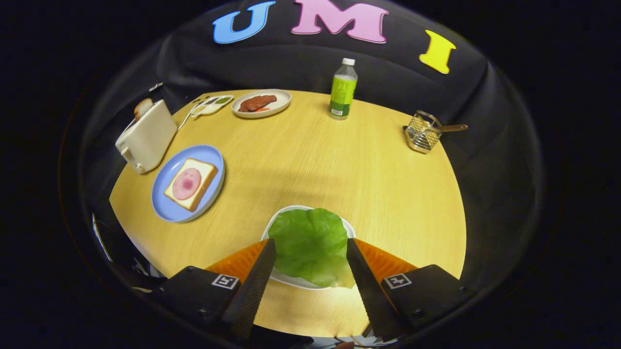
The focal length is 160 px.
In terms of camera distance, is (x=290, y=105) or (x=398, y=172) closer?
(x=398, y=172)

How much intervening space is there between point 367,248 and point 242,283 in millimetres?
103

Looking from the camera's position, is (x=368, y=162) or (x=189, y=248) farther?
(x=368, y=162)

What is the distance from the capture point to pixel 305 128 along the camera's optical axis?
39.1 cm

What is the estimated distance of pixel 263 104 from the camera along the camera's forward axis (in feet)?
1.44

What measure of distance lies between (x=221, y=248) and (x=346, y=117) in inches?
18.37

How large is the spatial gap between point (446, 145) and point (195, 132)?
103.8cm

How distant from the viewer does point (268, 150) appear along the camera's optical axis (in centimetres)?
33.8

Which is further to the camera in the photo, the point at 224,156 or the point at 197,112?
the point at 197,112

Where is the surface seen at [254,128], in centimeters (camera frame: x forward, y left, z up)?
(38.6, 16.3, 16.3)

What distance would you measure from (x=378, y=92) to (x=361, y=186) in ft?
1.69

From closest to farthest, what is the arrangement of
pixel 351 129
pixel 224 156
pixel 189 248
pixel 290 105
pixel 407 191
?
pixel 189 248, pixel 407 191, pixel 224 156, pixel 351 129, pixel 290 105

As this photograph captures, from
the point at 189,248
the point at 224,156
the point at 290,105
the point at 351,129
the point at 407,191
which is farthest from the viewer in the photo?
the point at 290,105

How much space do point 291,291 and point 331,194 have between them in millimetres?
199

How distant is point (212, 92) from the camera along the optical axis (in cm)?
62.3

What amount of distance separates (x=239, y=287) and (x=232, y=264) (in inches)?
1.29

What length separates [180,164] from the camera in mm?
281

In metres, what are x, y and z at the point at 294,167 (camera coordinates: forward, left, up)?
(0.312, 0.041, 0.029)

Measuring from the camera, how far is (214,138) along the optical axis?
1.184ft

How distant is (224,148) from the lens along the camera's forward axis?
0.34 meters

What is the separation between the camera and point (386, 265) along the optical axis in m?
0.09

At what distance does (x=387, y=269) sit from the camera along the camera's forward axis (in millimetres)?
83

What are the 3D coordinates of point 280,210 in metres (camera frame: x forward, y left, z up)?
(0.253, 0.057, -0.055)
